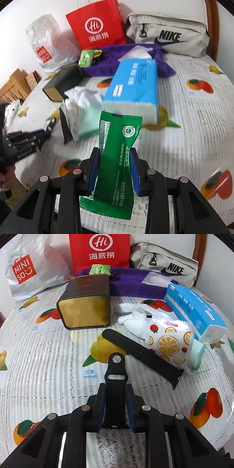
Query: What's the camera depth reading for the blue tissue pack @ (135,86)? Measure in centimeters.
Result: 17.8 centimeters
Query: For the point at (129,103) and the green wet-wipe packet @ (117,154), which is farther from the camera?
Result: The point at (129,103)
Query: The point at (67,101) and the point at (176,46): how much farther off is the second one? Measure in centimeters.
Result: 9.5 centimeters
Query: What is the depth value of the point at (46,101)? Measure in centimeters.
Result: 34.4 centimeters
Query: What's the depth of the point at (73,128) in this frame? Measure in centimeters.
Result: 20.8 centimeters
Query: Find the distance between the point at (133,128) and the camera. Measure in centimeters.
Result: 13.4 centimeters
